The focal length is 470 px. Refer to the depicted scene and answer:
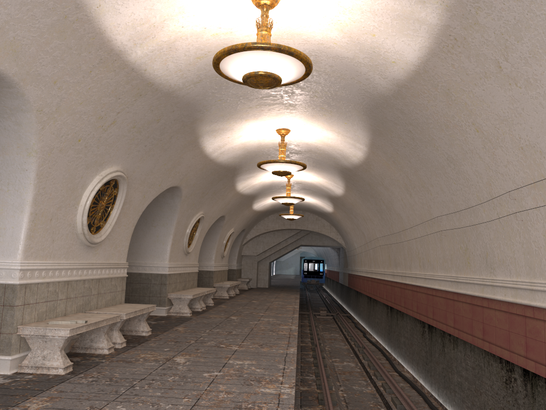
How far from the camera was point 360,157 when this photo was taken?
975 centimetres

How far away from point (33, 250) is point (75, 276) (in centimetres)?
117

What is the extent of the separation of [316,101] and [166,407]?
5224mm

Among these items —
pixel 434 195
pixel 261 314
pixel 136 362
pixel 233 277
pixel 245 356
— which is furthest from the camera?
pixel 233 277

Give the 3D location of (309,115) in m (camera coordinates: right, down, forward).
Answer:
(0.66, -1.61, 8.51)

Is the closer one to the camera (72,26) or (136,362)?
(72,26)

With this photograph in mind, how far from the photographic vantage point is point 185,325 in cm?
960

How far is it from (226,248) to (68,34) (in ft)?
50.3

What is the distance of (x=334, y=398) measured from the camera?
8.11 meters

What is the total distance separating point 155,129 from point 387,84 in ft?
11.4

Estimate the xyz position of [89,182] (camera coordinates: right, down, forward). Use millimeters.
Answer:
(-2518, -311, 6500)

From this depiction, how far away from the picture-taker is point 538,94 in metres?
3.94

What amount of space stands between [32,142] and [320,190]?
39.2ft

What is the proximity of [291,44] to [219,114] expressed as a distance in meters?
2.51

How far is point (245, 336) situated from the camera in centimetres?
844

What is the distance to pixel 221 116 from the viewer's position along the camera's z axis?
8.15 m

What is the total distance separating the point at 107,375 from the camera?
17.3 ft

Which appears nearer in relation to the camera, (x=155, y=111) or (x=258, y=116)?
(x=155, y=111)

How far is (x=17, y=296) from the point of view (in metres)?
5.29

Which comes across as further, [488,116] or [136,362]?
[136,362]

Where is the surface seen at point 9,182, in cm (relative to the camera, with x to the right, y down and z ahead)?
(-295, -25, 531)

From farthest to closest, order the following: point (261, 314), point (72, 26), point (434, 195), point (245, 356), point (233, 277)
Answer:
point (233, 277) > point (261, 314) > point (434, 195) > point (245, 356) > point (72, 26)

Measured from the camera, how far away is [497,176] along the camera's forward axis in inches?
208
